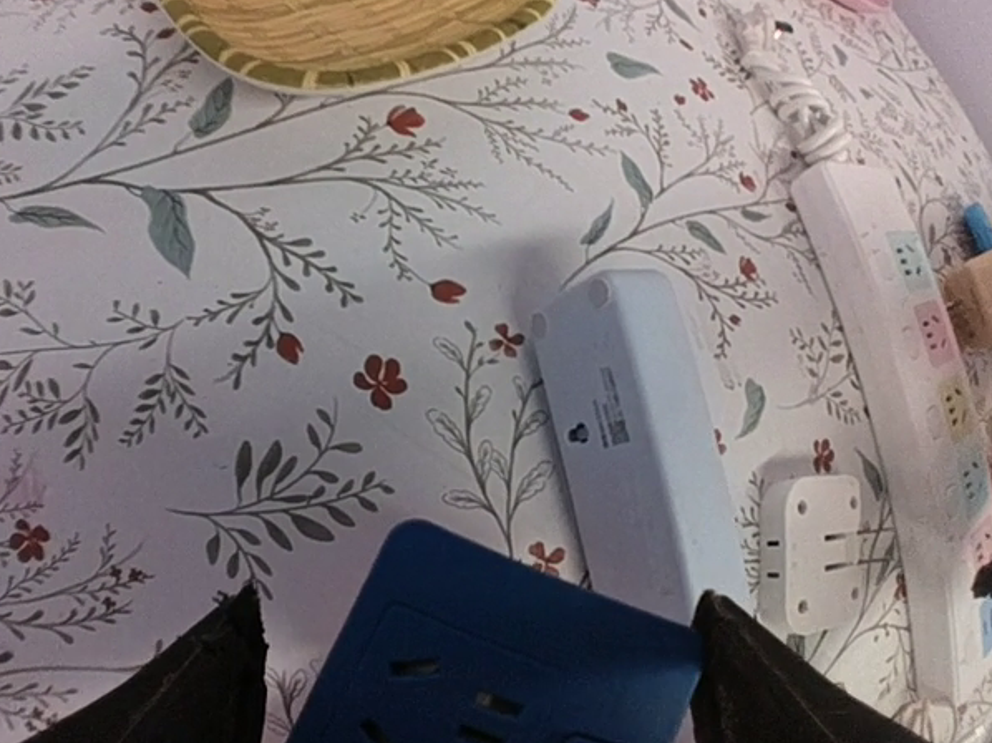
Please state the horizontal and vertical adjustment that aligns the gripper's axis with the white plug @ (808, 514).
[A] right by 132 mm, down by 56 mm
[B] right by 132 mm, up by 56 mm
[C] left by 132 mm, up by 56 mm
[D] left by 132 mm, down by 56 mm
[A]
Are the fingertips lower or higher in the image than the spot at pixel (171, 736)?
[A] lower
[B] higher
[B]
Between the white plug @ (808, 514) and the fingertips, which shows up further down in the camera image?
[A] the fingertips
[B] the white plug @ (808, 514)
[A]
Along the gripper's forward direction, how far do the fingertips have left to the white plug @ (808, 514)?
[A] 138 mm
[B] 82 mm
[B]
